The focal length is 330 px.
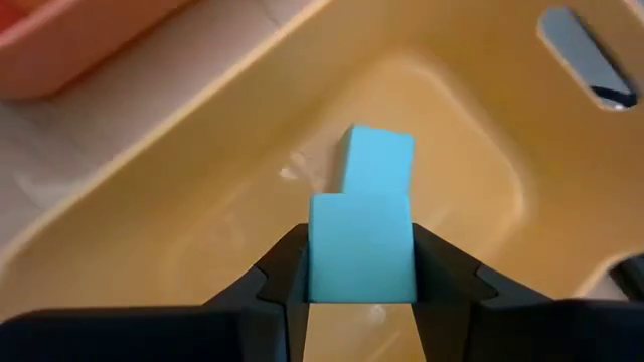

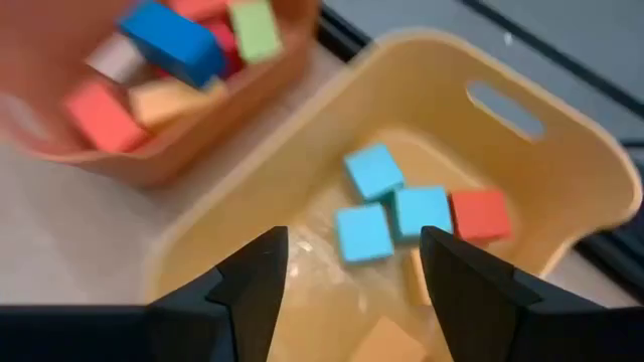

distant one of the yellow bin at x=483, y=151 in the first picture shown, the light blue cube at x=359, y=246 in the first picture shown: the yellow bin
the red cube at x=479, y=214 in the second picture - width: 31 millimetres
